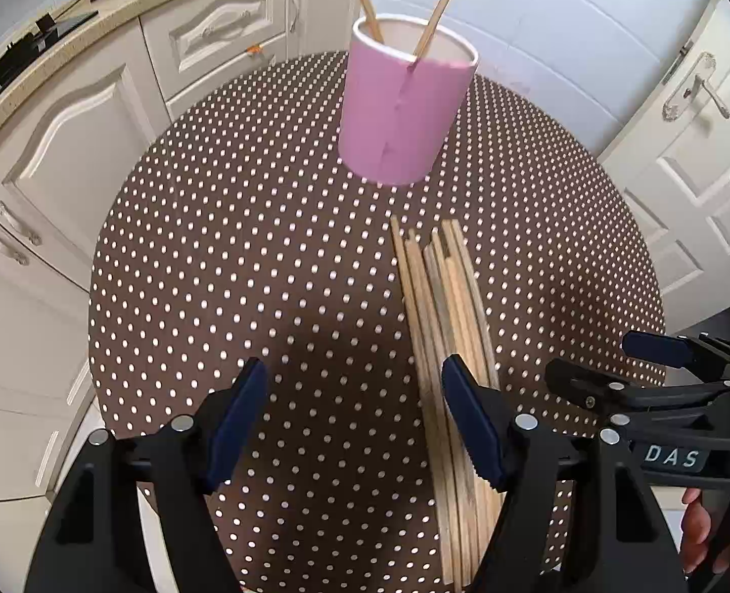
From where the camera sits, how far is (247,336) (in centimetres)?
17.1

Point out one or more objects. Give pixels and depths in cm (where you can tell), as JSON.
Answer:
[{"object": "pink cup", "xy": [402, 105], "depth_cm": 15.3}, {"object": "white door", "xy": [695, 145]}]

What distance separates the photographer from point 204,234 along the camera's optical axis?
18.8 cm

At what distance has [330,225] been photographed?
0.206 m

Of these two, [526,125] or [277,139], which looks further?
[526,125]

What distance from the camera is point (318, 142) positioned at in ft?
0.756

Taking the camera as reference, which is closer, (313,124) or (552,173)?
(313,124)

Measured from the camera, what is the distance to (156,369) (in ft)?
0.506

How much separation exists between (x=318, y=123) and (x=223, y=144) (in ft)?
0.273

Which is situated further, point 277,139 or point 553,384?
point 277,139

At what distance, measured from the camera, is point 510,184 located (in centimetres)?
24.6

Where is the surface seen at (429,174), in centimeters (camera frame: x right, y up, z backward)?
(5.2, 9.8, -23.4)

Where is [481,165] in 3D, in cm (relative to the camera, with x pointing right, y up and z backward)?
(10.6, 11.7, -24.9)

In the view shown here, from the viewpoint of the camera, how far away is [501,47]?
666mm

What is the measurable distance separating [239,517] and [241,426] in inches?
4.10

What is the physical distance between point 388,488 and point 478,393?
0.102 metres

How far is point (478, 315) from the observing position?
0.634 feet

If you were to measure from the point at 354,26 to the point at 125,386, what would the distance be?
0.860ft
